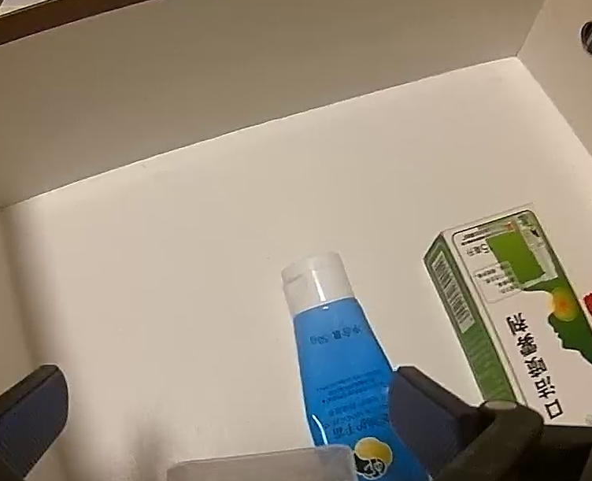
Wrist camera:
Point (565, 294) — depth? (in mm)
232 millimeters
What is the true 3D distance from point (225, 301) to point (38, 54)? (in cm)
12.6 centimeters
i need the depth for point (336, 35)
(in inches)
9.8 inches
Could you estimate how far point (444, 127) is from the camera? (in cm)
30.5 centimeters
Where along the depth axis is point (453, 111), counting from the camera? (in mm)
311 millimeters
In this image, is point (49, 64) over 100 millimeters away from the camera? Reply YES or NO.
YES
